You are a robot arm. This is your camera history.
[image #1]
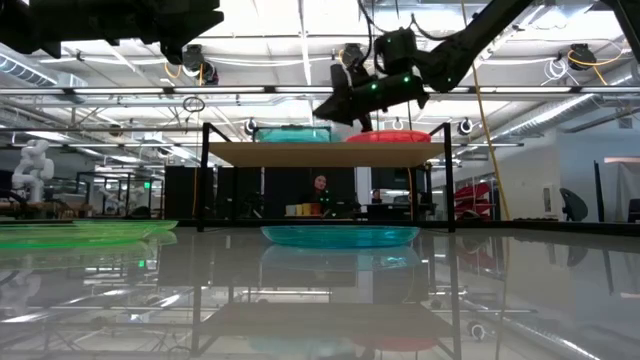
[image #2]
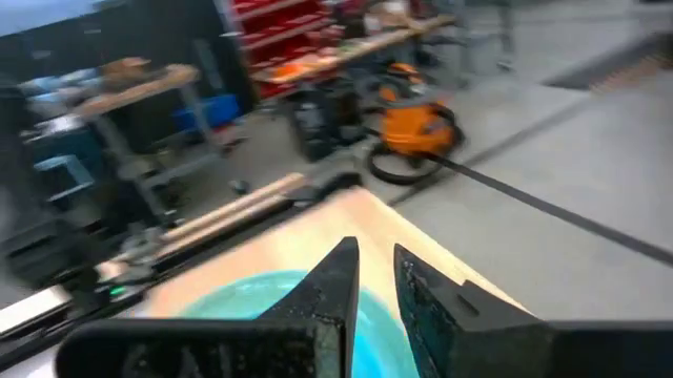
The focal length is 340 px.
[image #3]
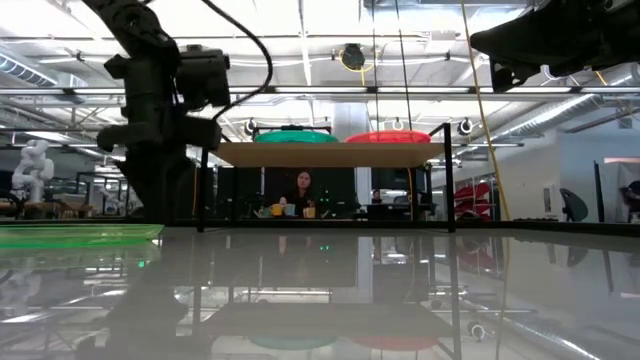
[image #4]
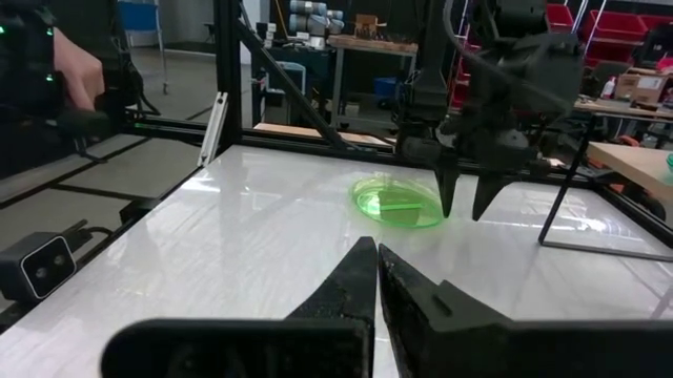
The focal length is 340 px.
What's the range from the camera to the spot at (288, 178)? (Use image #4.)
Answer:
0.55 meters
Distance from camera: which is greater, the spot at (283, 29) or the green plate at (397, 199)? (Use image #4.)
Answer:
The spot at (283, 29)
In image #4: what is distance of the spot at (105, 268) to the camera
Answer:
0.33 meters
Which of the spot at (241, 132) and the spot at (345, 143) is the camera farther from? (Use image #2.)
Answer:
The spot at (241, 132)
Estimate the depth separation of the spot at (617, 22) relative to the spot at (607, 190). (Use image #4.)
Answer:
2.54 meters
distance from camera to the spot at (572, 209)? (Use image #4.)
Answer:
0.55 meters
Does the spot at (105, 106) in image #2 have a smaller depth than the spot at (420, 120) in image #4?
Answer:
No
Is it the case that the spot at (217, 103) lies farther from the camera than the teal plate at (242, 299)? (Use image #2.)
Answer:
Yes
